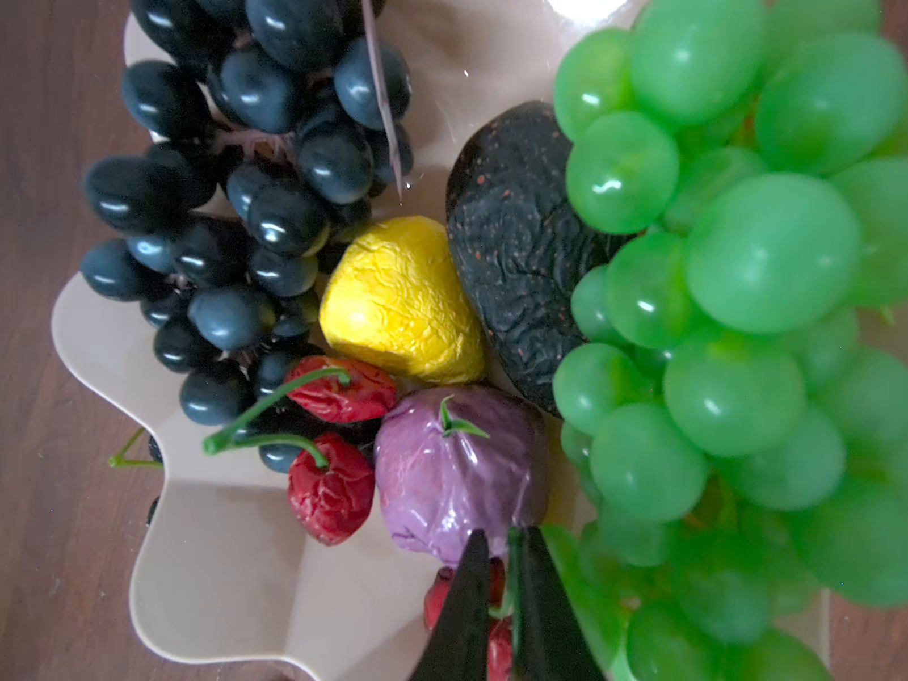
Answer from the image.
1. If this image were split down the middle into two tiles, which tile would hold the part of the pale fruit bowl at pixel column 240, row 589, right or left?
left
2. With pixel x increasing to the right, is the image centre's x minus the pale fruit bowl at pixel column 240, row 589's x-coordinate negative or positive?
positive
